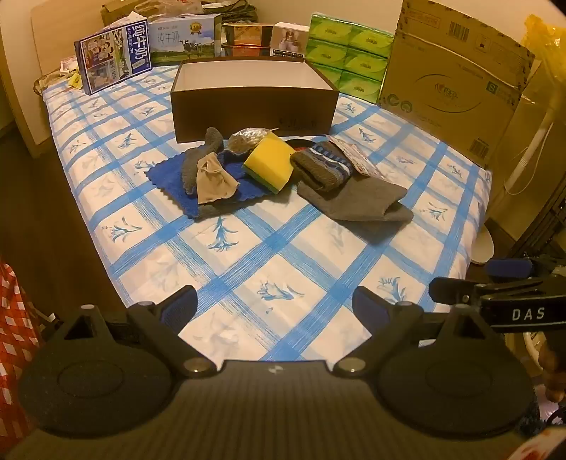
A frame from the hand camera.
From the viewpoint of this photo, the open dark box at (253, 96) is 0.467 meters away.
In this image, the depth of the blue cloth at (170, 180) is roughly 0.415 meters.
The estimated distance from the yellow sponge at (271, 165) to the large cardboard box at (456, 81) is 0.596 meters.
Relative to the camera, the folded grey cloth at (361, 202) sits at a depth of 0.395 meters.
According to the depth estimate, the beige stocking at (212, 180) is 0.379 meters from the camera.
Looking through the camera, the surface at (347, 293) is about 0.337 meters away.
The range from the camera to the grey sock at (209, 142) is 0.476 meters.
